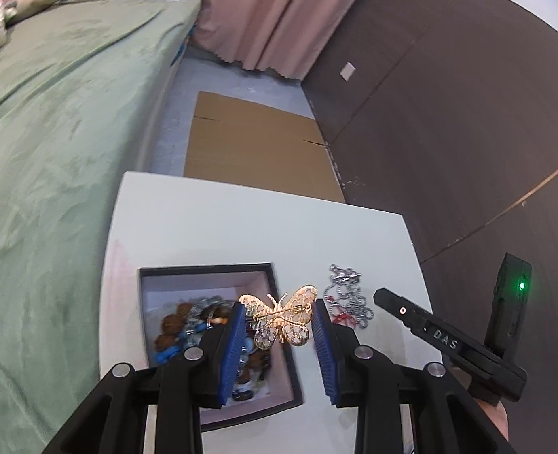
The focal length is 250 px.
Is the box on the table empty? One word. No
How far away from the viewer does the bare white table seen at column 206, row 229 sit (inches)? About 10.0 in.
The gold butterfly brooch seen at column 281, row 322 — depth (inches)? About 5.1 in.
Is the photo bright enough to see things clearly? Yes, the scene is lit well enough to make out the objects clearly.
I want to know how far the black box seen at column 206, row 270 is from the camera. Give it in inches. About 7.0 in.
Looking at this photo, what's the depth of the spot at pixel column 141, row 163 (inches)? About 18.4 in.
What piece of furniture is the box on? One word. Table
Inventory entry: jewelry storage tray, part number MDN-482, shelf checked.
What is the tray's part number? The tray's part number is MDN-482.
